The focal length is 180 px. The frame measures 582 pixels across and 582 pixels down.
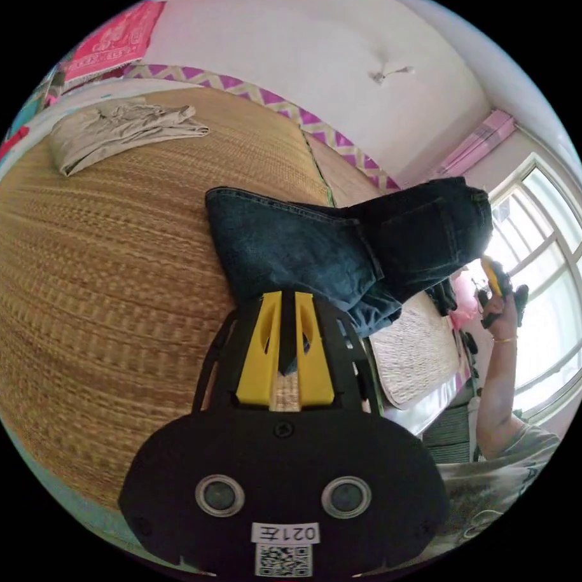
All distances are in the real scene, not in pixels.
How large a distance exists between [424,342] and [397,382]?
1.174 feet

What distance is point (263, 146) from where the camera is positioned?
0.60 m

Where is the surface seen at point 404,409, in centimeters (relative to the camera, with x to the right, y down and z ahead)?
(30.7, 31.8, 36.2)

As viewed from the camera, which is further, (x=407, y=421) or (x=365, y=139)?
(x=365, y=139)

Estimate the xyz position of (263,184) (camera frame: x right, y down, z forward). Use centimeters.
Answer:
(-7.6, -29.1, 43.7)

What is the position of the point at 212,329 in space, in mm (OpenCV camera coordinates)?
(-101, 49, 216)

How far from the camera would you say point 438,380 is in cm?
56.6

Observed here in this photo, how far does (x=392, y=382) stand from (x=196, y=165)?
72.5 cm

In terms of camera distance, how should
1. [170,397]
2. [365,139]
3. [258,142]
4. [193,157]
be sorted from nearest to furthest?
1. [170,397]
2. [193,157]
3. [258,142]
4. [365,139]

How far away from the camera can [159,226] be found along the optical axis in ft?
0.75

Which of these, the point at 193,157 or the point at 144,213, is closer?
the point at 144,213

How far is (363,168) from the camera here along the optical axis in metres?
2.16

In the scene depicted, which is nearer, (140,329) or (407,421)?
(140,329)

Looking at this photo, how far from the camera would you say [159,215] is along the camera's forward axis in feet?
0.77

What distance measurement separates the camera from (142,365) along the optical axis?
14.8 centimetres

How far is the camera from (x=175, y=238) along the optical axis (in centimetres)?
23.7

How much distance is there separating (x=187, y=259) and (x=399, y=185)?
3.29 meters

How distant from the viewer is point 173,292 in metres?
0.20

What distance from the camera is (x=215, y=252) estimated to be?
0.877 ft

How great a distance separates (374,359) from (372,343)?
0.04 meters

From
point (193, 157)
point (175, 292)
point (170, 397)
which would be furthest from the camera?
point (193, 157)

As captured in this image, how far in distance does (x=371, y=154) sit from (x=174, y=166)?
274.0 cm

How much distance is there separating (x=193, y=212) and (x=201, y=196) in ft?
0.17
